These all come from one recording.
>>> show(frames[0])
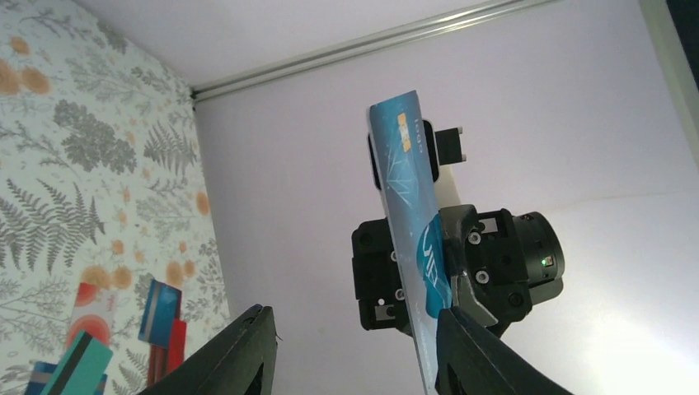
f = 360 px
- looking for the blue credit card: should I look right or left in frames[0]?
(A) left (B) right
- (A) left
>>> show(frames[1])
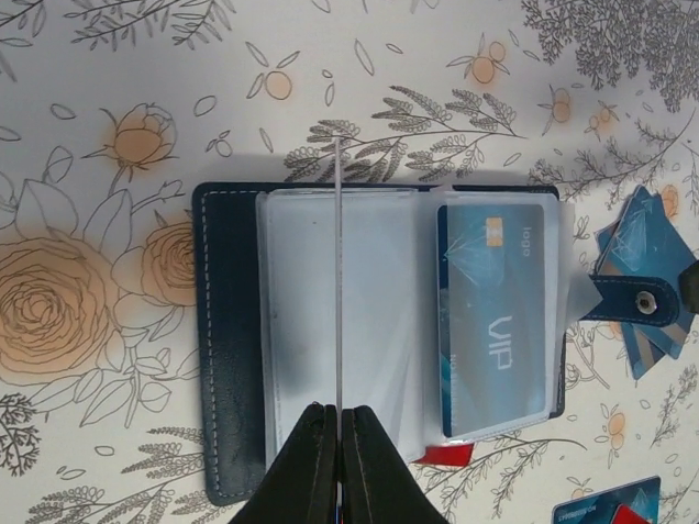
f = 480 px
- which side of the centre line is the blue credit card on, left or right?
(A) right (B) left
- (A) right
